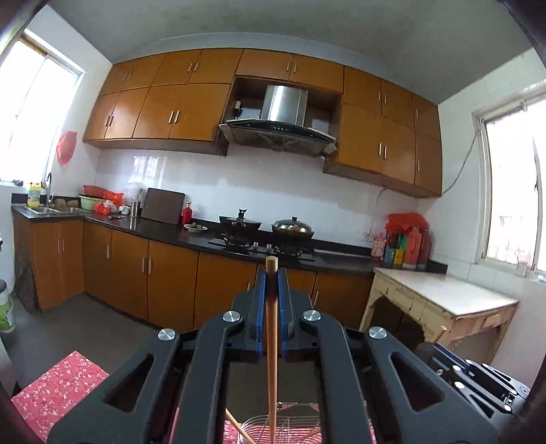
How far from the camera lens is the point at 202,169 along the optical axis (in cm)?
174.6

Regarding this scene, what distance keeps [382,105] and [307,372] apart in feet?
6.914

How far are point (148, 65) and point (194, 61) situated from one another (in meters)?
0.527

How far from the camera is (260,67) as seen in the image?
1.363m

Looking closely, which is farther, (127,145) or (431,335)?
(127,145)

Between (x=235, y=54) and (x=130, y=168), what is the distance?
148.7 cm

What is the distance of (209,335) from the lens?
65 millimetres

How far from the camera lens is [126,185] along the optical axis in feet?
5.447

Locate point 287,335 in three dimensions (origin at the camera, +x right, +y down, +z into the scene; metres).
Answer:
(0.006, 0.042, 0.070)

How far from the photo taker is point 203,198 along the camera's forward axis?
5.741 ft

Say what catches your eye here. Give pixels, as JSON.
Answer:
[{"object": "wooden chopstick", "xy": [272, 341]}, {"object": "wire utensil basket", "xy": [283, 425]}]

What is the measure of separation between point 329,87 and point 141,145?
1694 mm

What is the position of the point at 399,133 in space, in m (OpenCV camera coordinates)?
(1.049, -0.735, 1.399)

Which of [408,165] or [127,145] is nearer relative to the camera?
[408,165]

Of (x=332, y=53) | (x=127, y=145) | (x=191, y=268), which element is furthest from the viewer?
(x=127, y=145)

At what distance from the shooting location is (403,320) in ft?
3.720

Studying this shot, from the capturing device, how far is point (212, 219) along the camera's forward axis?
1.753 m

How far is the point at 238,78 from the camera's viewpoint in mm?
1395
